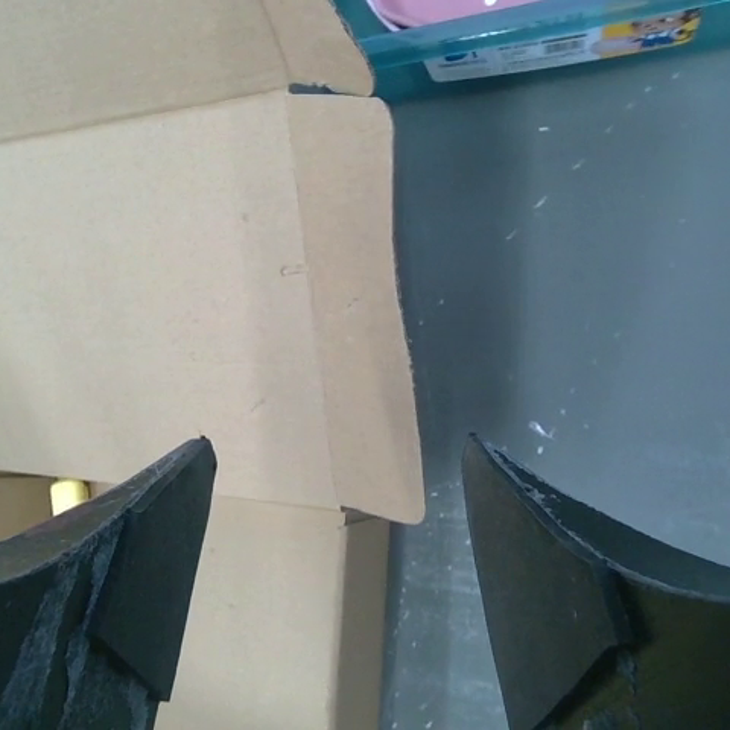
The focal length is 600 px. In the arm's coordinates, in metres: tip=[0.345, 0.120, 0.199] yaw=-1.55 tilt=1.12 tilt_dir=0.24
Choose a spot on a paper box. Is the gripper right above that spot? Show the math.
Paper box: pixel (131, 247)
Where the gripper would land: (428, 465)
Offset right in the image ≈ -0.136 m
Offset up in the image ≈ 0.101 m
Image right, in the arm's axes = (cos(yaw), sin(yaw)) = (cos(-1.55), sin(-1.55)) = (0.021, -1.000)
Image up, in the arm's axes = (-sin(yaw), cos(yaw)) = (1.000, 0.021)
Move = offset right × image right + offset up × image up = -0.136 × (0.021, -1.000) + 0.101 × (1.000, 0.021) = (0.098, 0.138) m
Goal = tip + move = (0.345, 0.120) + (0.098, 0.138) = (0.443, 0.258) m
Distance to move = √(0.098² + 0.138²) = 0.169 m
Lined up (within 0.02 m)? 0.169 ≥ 0.02, so no
